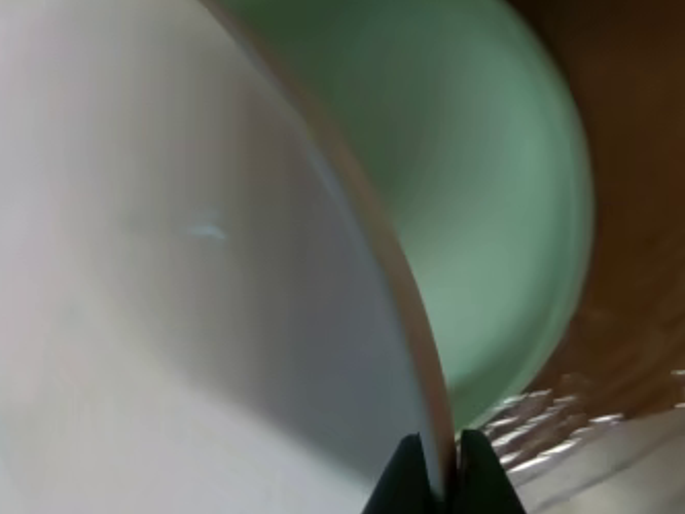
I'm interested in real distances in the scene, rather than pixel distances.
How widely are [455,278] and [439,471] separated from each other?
0.504 feet

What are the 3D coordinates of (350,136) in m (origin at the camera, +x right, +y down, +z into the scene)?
(0.004, -0.042, 0.235)

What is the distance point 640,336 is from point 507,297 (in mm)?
48

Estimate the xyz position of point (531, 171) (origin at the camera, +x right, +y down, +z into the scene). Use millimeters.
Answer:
(64, -29, 219)

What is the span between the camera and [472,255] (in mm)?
229

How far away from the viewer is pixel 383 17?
0.222m

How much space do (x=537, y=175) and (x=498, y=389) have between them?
0.255 ft

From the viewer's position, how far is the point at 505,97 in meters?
0.216

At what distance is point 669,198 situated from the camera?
209 millimetres

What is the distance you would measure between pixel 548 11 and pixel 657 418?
14.4 cm

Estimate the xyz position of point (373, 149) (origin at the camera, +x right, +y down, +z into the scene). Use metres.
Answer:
(0.012, -0.038, 0.234)

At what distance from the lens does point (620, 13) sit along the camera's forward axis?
0.680ft

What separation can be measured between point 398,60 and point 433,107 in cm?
2.0

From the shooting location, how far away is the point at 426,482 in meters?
0.080

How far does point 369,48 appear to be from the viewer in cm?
22.7

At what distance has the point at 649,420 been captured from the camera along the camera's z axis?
0.220 m

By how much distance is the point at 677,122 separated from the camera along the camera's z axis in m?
0.205

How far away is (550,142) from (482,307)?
6.1 centimetres
